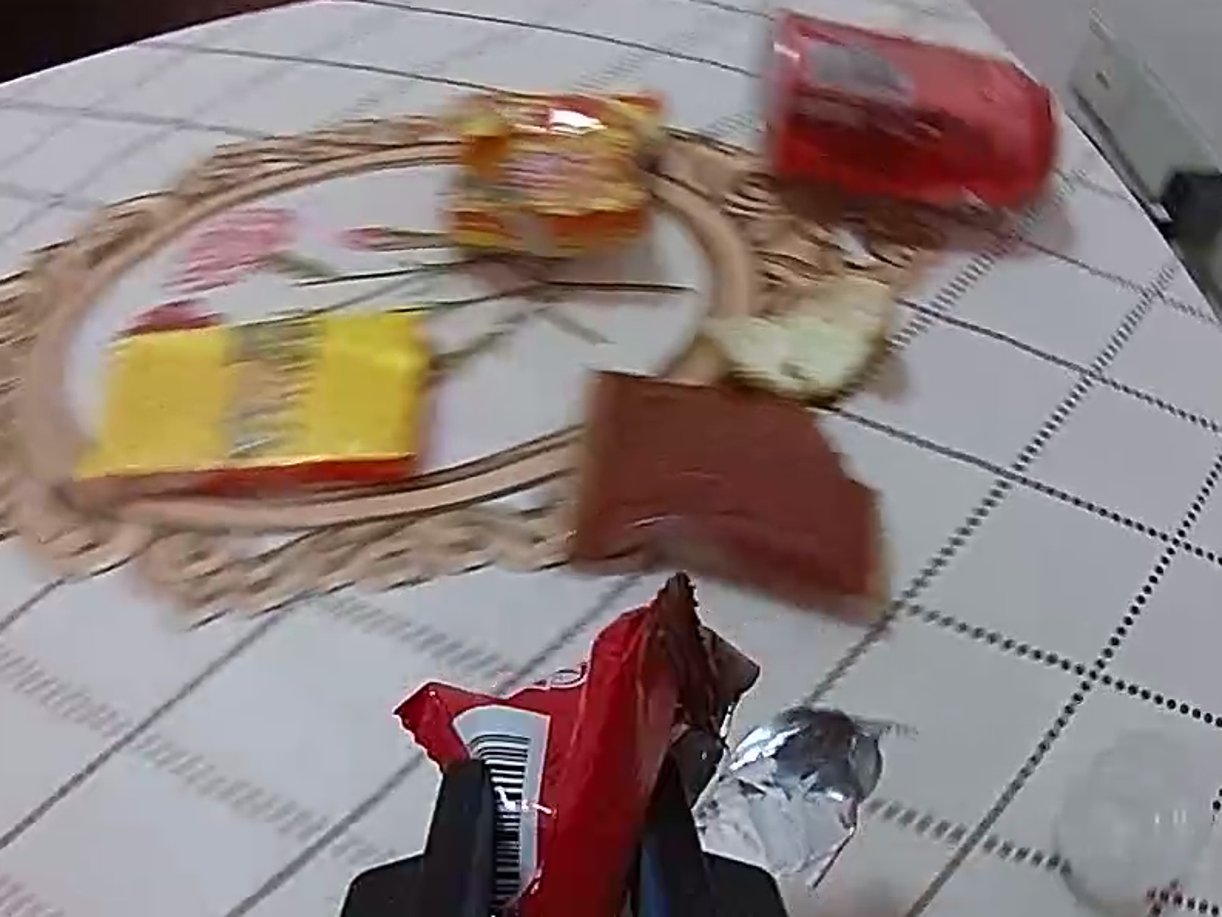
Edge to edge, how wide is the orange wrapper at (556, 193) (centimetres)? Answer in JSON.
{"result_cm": 6.5}

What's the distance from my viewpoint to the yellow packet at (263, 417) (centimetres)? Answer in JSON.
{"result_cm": 27.1}

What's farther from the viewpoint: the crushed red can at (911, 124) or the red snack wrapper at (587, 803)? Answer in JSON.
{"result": "crushed red can"}

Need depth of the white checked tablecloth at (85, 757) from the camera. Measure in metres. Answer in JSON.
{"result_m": 0.230}

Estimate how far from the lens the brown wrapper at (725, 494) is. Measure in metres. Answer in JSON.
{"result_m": 0.252}

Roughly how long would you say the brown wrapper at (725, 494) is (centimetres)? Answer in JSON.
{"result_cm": 8.6}

